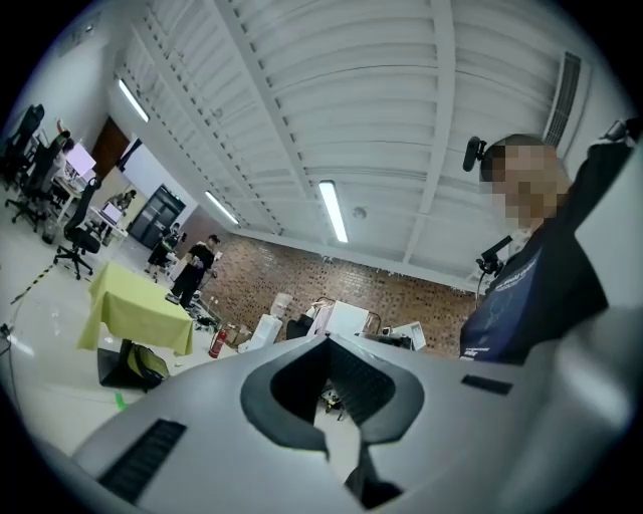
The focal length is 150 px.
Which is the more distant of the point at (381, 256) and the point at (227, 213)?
the point at (227, 213)
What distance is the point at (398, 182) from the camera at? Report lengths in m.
1.70 m
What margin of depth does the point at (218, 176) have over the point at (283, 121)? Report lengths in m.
1.43 m
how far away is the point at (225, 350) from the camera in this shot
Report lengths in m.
2.07 m
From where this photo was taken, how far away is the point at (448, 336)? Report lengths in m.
1.96 m
